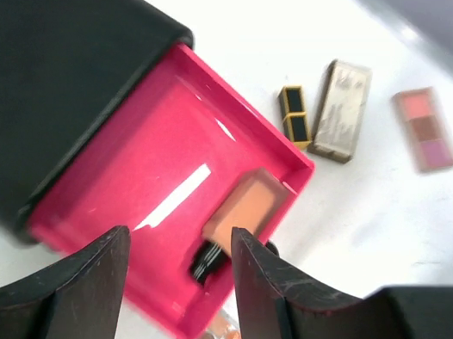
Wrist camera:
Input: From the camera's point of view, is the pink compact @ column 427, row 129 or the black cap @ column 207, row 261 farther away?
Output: Farther: the pink compact
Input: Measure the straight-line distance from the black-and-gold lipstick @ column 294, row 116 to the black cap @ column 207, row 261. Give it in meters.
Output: They're about 0.229 m apart.
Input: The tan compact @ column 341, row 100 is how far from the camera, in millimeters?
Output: The tan compact @ column 341, row 100 sits about 420 mm away.
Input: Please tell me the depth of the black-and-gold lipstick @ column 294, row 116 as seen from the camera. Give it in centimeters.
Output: About 40.0 cm from the camera.
